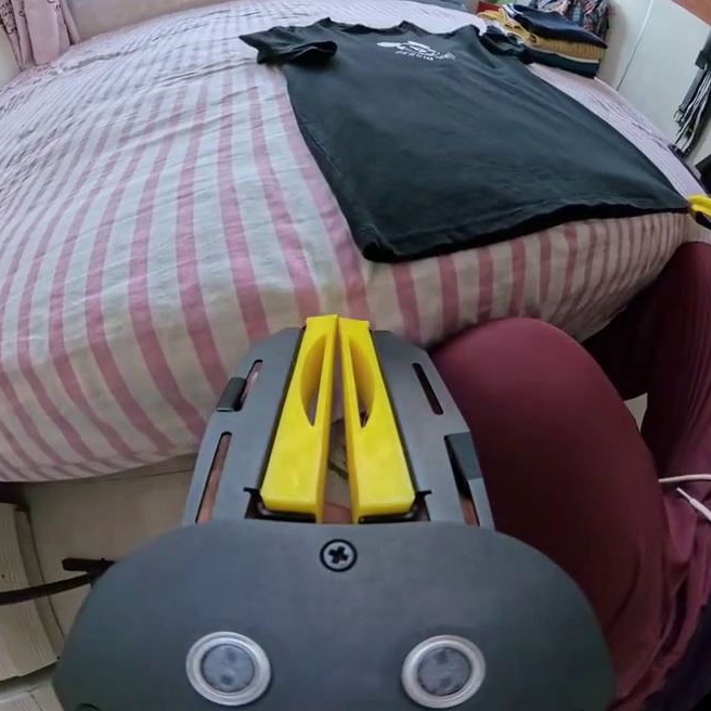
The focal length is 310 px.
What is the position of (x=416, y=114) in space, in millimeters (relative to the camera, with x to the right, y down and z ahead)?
(74, -264, 270)

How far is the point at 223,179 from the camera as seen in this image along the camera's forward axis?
8.54 inches

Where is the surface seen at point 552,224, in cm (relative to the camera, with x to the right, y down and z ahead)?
(18.1, -11.1, 22.8)

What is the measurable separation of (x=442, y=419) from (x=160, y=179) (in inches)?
11.83

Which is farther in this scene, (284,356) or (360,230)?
(360,230)

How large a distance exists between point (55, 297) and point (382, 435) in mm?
241

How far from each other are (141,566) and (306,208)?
229mm

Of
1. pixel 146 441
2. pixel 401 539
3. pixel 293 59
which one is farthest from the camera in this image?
pixel 293 59

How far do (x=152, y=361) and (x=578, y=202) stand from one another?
386 mm

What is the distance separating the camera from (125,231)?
0.596 ft

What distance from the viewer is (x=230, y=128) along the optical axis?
0.259 meters

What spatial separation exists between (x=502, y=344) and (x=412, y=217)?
0.113 meters

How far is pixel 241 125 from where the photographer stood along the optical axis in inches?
10.34

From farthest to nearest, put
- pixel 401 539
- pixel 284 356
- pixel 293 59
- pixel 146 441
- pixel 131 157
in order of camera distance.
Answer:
pixel 293 59 > pixel 131 157 > pixel 146 441 > pixel 284 356 > pixel 401 539

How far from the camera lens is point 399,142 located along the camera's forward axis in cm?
24.4

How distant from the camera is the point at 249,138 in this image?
25.1 cm

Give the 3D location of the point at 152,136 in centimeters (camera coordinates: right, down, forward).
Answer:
(-24.4, -26.0, 25.4)

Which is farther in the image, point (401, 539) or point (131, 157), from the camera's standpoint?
point (131, 157)

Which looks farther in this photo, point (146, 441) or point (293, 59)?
point (293, 59)

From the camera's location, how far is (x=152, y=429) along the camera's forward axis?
19.9 centimetres

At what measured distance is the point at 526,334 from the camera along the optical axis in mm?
202

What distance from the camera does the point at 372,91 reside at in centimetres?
28.9

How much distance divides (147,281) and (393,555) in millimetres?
204
